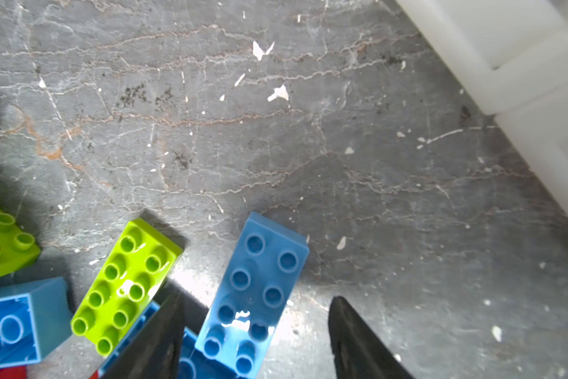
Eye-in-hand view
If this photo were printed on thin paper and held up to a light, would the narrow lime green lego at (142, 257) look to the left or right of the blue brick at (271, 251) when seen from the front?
Left.
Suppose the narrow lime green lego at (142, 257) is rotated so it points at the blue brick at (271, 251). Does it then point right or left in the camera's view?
Right.
